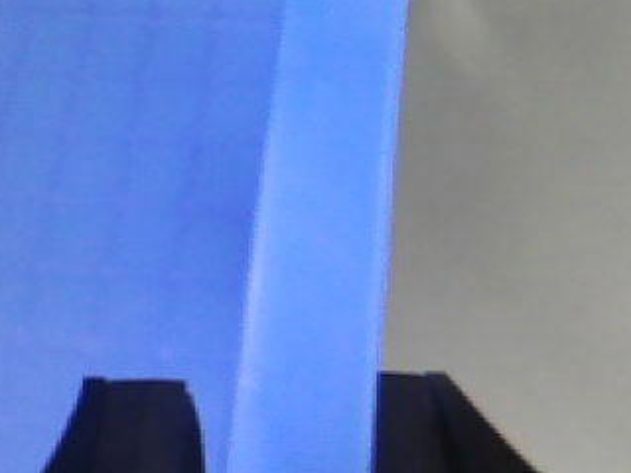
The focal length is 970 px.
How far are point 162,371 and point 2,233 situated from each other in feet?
0.193

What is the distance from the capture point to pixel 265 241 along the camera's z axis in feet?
0.372

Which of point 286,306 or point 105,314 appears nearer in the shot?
point 286,306

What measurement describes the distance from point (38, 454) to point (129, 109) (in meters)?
0.103

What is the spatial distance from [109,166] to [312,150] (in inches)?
7.71

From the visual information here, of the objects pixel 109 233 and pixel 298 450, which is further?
pixel 109 233

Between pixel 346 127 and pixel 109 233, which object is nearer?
pixel 346 127

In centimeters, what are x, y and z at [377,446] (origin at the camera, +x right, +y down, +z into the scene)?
(0.6, 2.2, 10.2)

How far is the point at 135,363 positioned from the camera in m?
0.250

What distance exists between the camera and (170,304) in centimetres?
28.0

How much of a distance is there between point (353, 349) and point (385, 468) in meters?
0.021

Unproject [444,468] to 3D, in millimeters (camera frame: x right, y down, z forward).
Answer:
(12, 22, 97)

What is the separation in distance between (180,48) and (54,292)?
83 millimetres

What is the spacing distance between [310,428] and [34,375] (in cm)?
18.3

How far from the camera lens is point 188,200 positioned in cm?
29.6

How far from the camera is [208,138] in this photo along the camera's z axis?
30.3 centimetres

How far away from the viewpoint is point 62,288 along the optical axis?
267mm

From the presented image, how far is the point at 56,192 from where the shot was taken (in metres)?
0.275

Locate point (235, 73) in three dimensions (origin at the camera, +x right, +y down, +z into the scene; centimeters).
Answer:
(-2.5, -5.2, 30.3)

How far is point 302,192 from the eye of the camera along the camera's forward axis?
0.312 ft

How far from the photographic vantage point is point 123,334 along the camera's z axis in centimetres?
25.6
